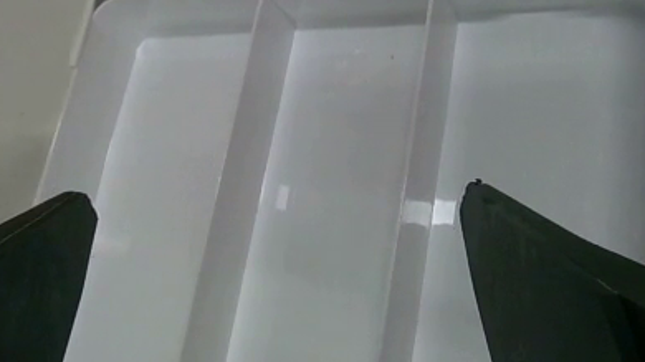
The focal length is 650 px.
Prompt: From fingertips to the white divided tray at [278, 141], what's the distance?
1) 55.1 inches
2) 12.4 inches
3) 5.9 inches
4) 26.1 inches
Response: 3) 5.9 inches

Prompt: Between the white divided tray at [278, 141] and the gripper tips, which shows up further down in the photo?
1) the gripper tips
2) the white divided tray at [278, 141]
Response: 1) the gripper tips

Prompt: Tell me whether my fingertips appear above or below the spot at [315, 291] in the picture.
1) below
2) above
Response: 2) above

